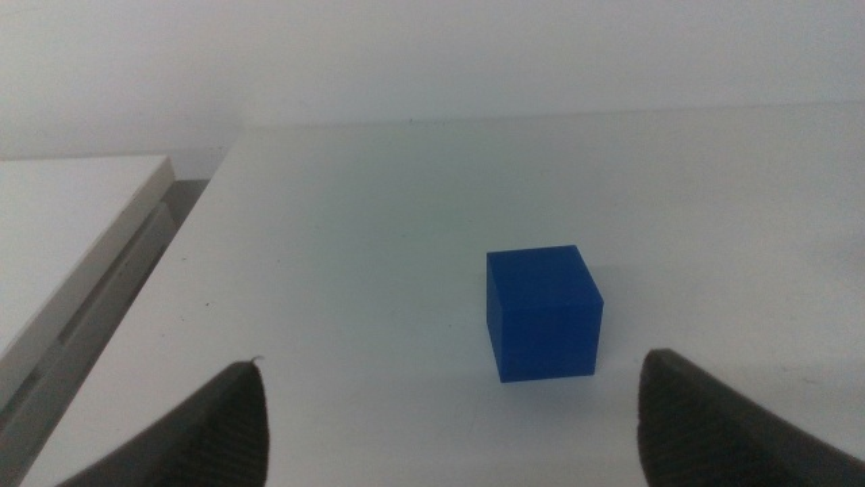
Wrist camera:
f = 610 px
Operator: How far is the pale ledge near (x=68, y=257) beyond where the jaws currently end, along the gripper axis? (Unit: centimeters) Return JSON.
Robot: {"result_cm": 30.1}
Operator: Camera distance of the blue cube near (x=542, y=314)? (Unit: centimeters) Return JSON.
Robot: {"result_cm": 29.1}
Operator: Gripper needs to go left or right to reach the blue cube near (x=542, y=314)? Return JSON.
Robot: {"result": "right"}
